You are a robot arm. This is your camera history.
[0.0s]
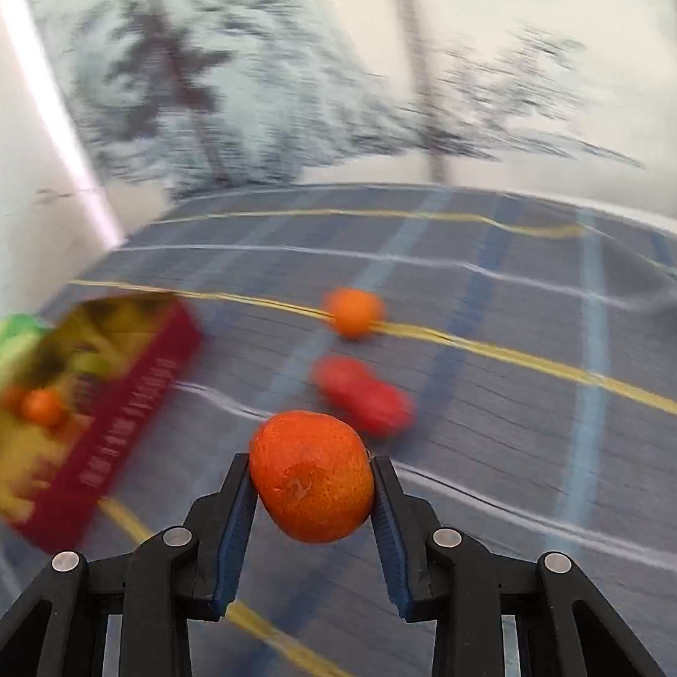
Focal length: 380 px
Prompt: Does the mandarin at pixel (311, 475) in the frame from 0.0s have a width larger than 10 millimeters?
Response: yes

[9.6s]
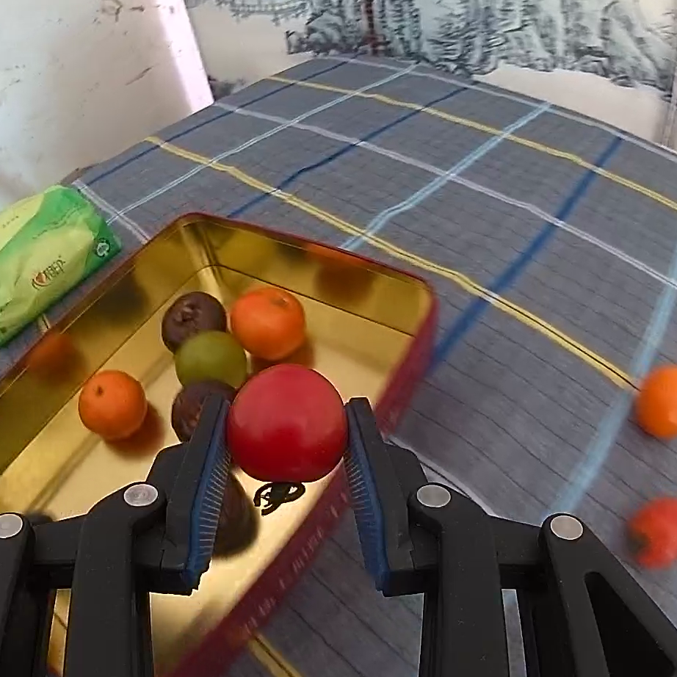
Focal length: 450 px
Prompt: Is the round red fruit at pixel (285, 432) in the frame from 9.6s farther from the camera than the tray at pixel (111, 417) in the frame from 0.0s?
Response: no

